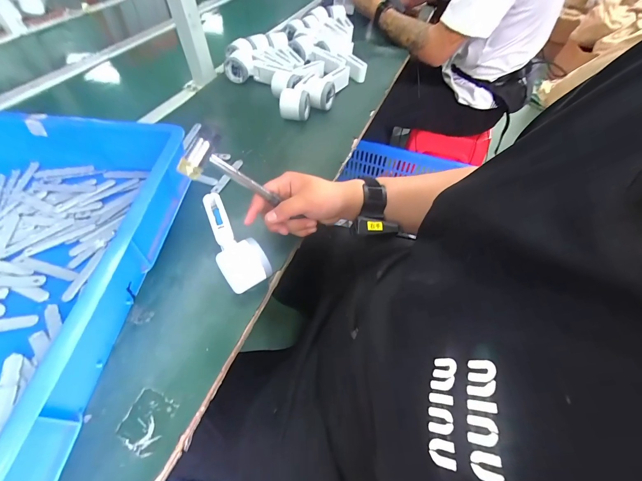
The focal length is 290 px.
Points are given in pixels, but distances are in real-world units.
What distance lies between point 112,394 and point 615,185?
480 mm

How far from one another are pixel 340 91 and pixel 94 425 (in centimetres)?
75.6

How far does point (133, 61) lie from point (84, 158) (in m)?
0.840

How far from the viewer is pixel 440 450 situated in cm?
18.0

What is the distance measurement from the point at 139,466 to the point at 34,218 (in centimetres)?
38.9

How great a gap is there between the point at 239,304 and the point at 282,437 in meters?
0.185

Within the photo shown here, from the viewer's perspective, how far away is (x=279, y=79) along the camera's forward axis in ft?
2.151

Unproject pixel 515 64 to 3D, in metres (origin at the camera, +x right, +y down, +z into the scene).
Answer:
(0.581, -0.527, 0.868)

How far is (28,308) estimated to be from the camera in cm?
36.1

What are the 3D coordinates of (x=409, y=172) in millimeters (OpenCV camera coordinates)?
(354, -270, 1157)

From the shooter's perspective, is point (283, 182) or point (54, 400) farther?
point (283, 182)

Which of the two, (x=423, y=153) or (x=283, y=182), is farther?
(x=423, y=153)

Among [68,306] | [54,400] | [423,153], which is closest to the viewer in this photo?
[54,400]

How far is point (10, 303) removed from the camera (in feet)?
1.189

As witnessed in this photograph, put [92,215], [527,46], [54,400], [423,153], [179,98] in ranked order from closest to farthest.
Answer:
[54,400], [92,215], [179,98], [527,46], [423,153]

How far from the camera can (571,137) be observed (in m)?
0.232

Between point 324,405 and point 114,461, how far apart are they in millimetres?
235

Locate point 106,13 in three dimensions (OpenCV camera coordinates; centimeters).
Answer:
(-76.4, -81.1, 103.3)

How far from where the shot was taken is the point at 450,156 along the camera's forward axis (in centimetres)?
112.3

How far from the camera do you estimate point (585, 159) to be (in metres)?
0.212

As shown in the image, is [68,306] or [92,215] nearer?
[68,306]

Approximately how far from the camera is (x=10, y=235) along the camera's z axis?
1.368 ft

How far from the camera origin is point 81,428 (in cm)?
29.4
